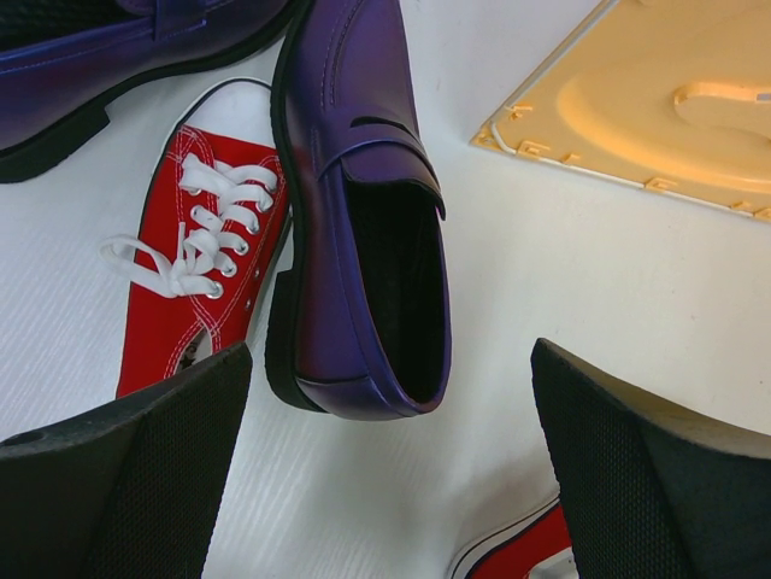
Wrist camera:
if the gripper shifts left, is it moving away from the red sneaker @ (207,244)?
No.

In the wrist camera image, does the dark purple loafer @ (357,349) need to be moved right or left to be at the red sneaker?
Left.

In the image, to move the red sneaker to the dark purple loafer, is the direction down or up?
Down.

